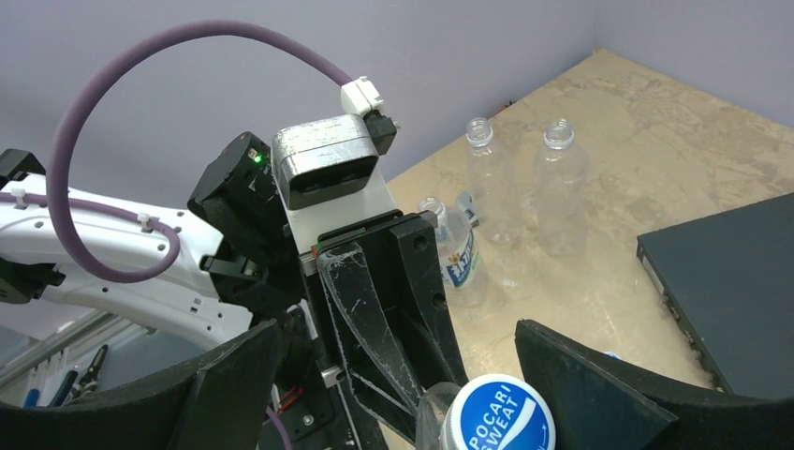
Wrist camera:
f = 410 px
**Tell me if the blue-and-white bottle cap located at column 500, row 419 is up or down from the labelled bottle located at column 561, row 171 in this photo.**
down

**The blue-and-white bottle cap located at column 500, row 419 is where the labelled bottle needs to go. Does it have to move closer to the camera or farther from the camera?**
closer

**With an aperture of 100 mm, is the gripper too narrow for the labelled bottle? True or false?**
False.

